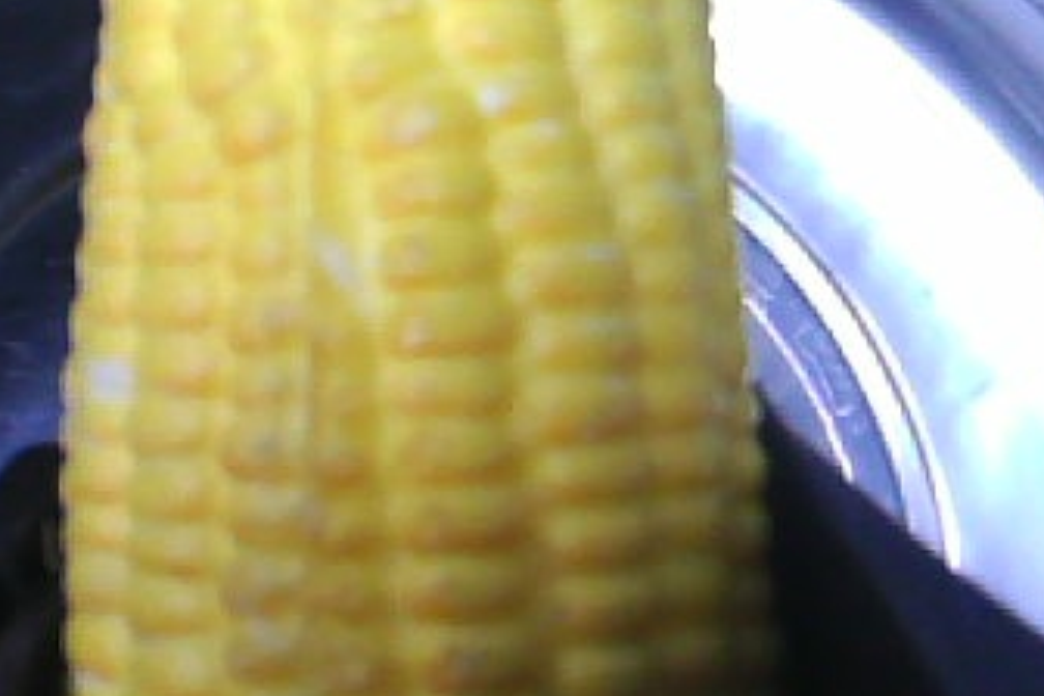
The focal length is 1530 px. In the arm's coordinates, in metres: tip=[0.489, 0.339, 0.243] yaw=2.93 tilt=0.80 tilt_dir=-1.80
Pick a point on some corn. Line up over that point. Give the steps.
Corn: pixel (405, 262)
Spot straight below the gripper: (417, 551)
Offset right in the picture ≈ -0.001 m
Offset up in the picture ≈ 0.009 m
Picture right, in the arm's axes = (cos(yaw), sin(yaw)) = (cos(2.93), sin(2.93)) = (-0.978, 0.210)
Picture up, in the arm's axes = (-sin(yaw), cos(yaw)) = (-0.210, -0.978)
Move = offset right × picture right + offset up × picture up = -0.001 × (-0.978, 0.210) + 0.009 × (-0.210, -0.978) = (-0.001, -0.009) m
Target = tip + move = (0.489, 0.339) + (-0.001, -0.009) = (0.488, 0.330) m
Length of the move = √((-0.001)² + (-0.009)²) = 0.009 m
Already lined up (within 0.02 m)? 0.009 < 0.02, so yes
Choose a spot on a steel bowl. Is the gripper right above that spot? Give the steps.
Steel bowl: pixel (1039, 231)
Spot straight below the gripper: (417, 551)
Offset right in the picture ≈ 0.071 m
Offset up in the picture ≈ 0.041 m
Picture right, in the arm's axes = (cos(yaw), sin(yaw)) = (cos(2.93), sin(2.93)) = (-0.978, 0.210)
Picture up, in the arm's axes = (-sin(yaw), cos(yaw)) = (-0.210, -0.978)
Move = offset right × picture right + offset up × picture up = 0.071 × (-0.978, 0.210) + 0.041 × (-0.210, -0.978) = (-0.078, -0.025) m
Target = tip + move = (0.489, 0.339) + (-0.078, -0.025) = (0.411, 0.314) m
Length of the move = √((-0.078)² + (-0.025)²) = 0.082 m
Lined up (within 0.02 m)? 0.082 ≥ 0.02, so no
